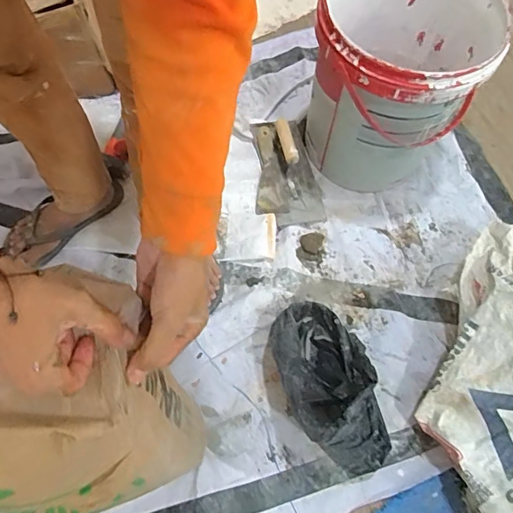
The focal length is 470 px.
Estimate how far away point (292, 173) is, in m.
0.980
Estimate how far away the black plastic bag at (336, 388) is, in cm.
79.0
